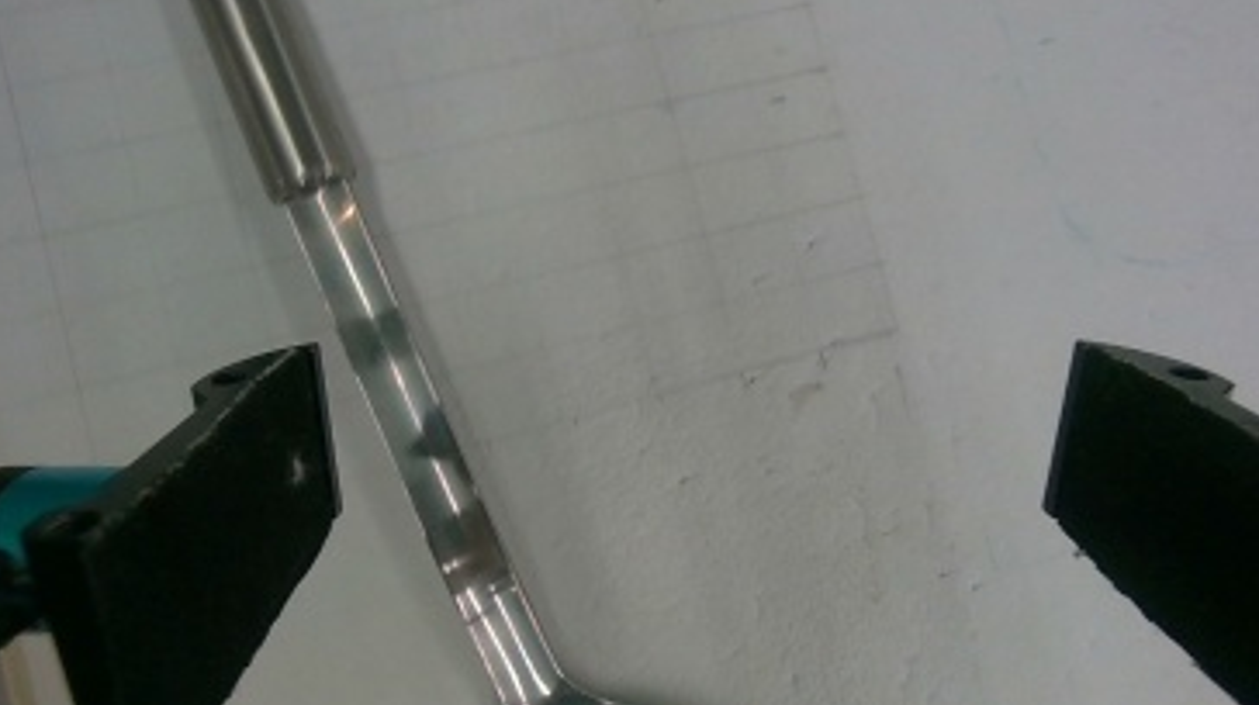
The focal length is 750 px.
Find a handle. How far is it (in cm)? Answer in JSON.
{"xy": [299, 157], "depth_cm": 19.1}
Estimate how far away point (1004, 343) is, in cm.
22.0
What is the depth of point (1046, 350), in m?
0.222
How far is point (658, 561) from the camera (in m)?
0.206
